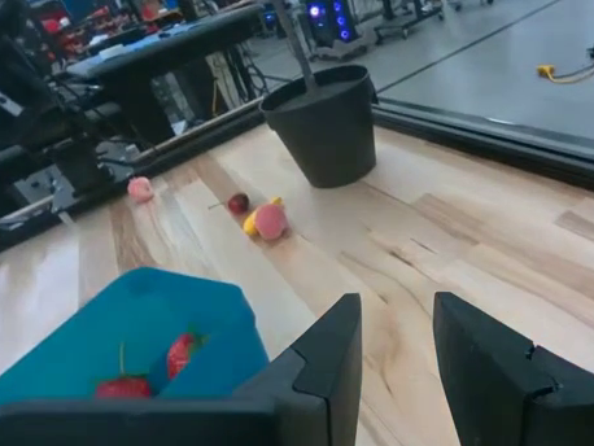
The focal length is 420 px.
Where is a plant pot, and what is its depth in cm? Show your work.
Location: (320, 122)
Endpoints: (285, 145), (371, 113)
Apparent span = sqrt((371 - 285)^2 + (145 - 113)^2) = 92 px
Physical span: about 9.5 cm
Distance from the camera = focal length * physical span / apparent span = 420 * 9.5 / 92 = 43.4 cm
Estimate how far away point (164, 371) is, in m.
0.30
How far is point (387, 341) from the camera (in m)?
0.27
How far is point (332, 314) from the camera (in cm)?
9.1
